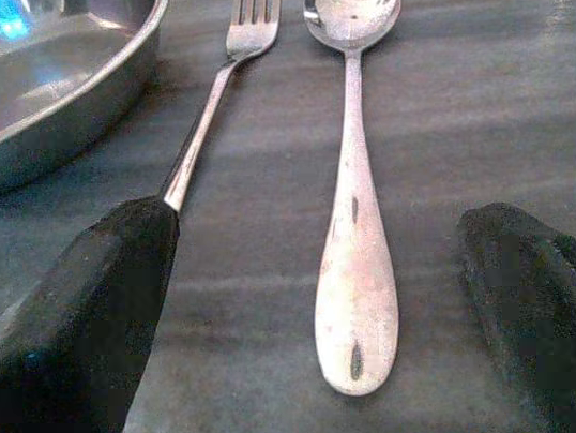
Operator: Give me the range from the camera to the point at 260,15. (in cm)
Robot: 19.7 centimeters
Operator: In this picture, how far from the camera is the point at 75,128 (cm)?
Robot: 14.3 centimeters
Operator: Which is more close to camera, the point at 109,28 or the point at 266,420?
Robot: The point at 266,420
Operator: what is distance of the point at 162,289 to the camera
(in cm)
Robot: 8.9 centimeters
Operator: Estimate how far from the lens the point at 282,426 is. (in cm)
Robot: 9.0 centimeters
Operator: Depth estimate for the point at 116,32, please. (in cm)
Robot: 20.1 centimeters
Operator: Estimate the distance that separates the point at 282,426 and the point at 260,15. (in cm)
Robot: 17.4 centimeters
